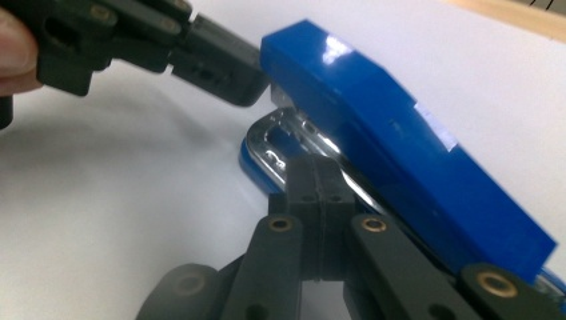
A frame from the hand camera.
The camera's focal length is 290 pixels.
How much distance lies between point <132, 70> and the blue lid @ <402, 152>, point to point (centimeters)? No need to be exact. I'd say 18 cm.
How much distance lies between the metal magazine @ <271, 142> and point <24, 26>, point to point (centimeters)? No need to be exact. I'd say 9 cm.
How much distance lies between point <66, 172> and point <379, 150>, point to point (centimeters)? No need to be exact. I'd say 15 cm.
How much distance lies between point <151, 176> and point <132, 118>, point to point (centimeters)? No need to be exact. I'd say 5 cm.
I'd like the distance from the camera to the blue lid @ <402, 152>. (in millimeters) The depth is 84 mm.
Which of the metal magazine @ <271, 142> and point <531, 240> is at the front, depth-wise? Point <531, 240>, by the look of it.
